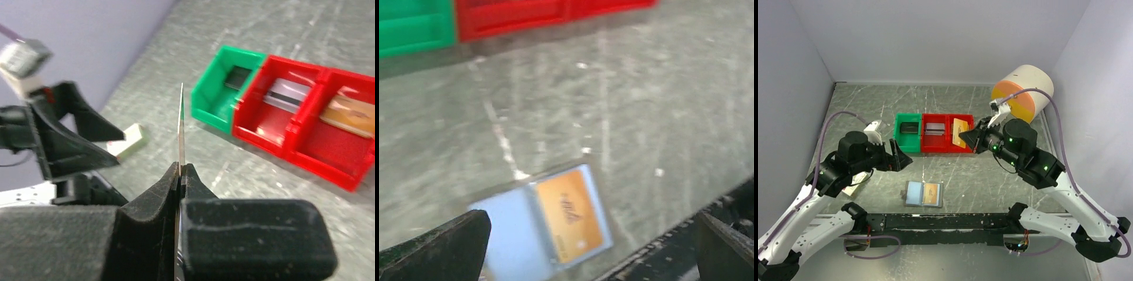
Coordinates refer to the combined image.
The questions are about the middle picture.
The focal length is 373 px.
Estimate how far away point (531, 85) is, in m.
0.384
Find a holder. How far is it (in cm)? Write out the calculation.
Pixel: (540, 230)
Edges: (525, 183), (558, 271)
Span in the image = sqrt((558 - 525)^2 + (271 - 183)^2) = 94 px
Actual span: about 9.6 cm
Distance from the camera = focal length * actual span / span in the image = 373 * 9.6 / 94 = 38.1 cm
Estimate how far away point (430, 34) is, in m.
0.299
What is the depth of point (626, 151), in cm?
44.2
